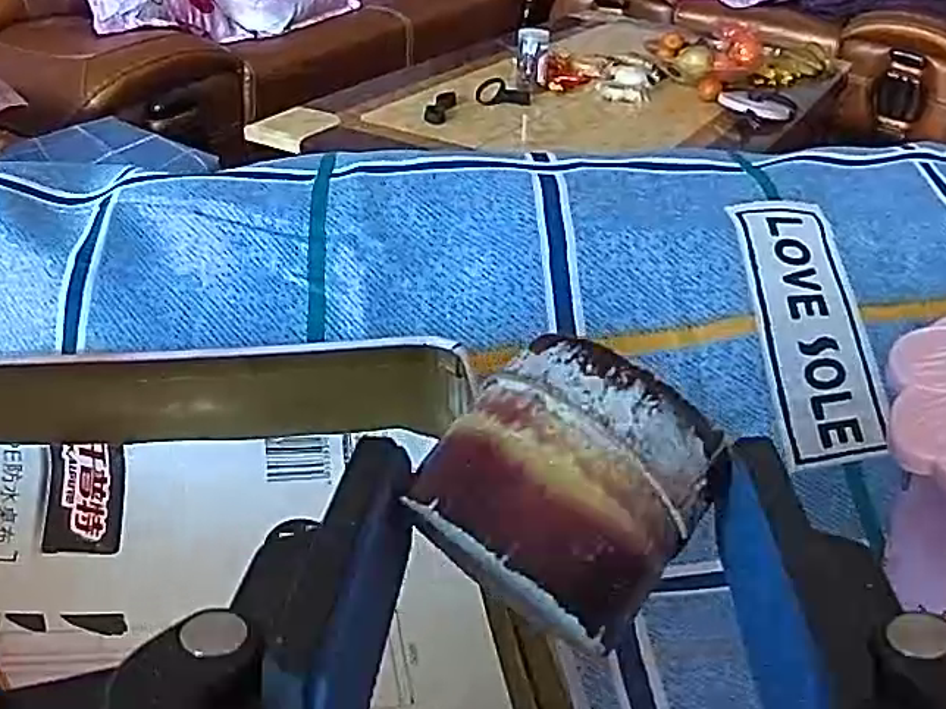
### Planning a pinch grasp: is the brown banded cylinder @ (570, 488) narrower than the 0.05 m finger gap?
yes

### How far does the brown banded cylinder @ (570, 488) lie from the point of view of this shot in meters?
The depth is 0.10 m.

